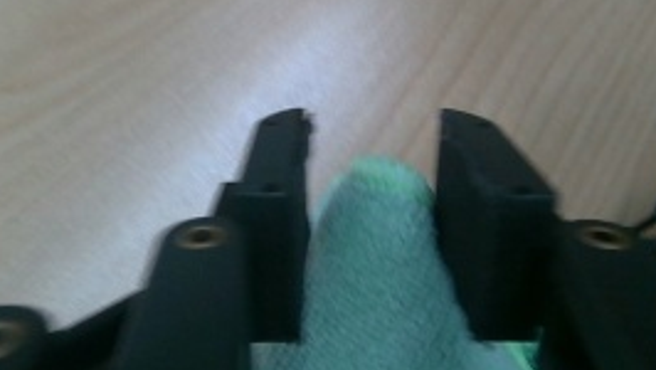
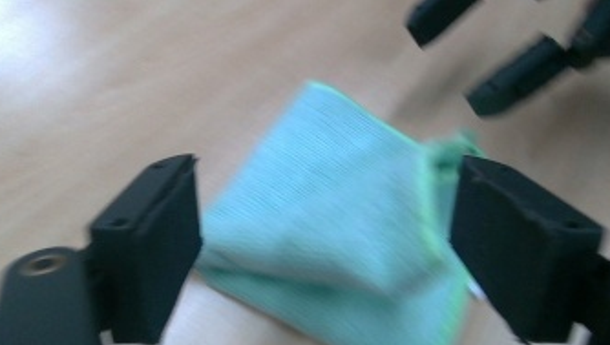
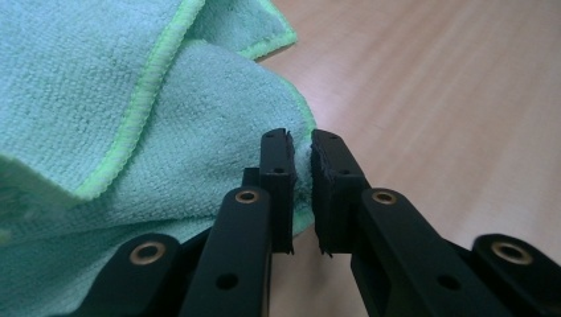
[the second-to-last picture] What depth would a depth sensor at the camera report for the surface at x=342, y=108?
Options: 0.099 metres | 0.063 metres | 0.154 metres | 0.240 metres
0.240 metres

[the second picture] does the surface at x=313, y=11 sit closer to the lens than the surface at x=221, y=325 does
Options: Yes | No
No

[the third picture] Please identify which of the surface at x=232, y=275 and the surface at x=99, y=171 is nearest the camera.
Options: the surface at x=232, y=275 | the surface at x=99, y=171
the surface at x=232, y=275

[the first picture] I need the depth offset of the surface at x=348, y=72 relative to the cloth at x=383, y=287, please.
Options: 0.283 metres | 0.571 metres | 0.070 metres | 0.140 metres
0.070 metres

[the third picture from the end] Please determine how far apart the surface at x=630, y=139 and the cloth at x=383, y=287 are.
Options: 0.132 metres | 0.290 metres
0.132 metres

